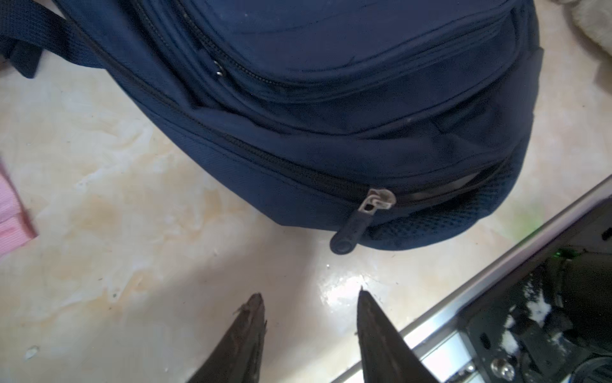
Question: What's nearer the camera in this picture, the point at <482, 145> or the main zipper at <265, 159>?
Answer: The closer one is the main zipper at <265, 159>.

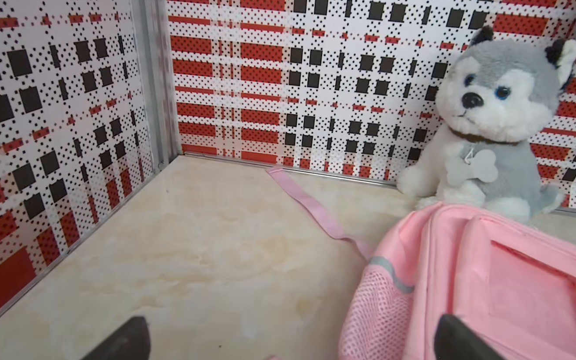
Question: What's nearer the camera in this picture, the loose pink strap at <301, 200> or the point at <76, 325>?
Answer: The closer one is the point at <76, 325>.

